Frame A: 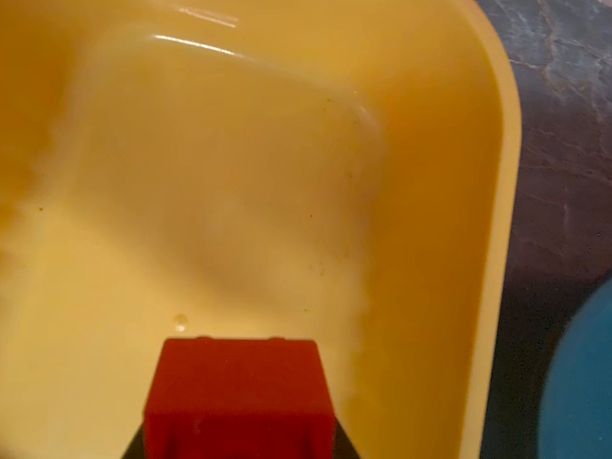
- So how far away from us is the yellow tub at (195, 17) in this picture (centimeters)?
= 15.5
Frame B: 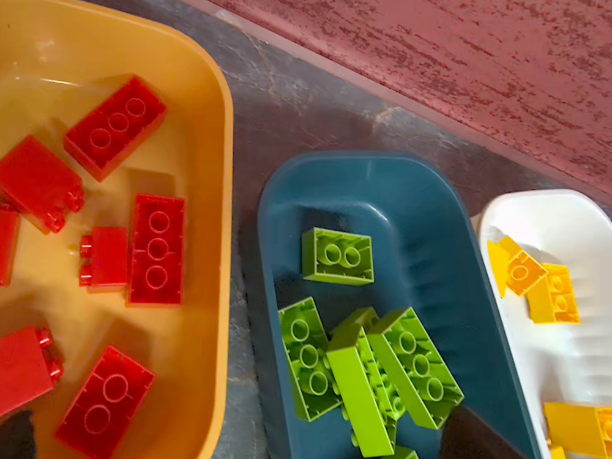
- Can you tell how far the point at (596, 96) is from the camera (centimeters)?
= 41.8
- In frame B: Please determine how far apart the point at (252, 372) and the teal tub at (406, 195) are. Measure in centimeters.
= 16.8
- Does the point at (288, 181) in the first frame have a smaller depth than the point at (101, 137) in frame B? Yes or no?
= yes
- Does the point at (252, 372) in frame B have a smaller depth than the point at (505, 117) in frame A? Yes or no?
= no
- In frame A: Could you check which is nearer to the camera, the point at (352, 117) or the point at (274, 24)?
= point at (274, 24)
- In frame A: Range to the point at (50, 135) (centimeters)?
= 14.8
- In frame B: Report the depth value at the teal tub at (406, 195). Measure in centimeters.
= 33.4
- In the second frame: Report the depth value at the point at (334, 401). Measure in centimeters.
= 27.8
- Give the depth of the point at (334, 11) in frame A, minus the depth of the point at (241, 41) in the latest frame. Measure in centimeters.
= -19.9
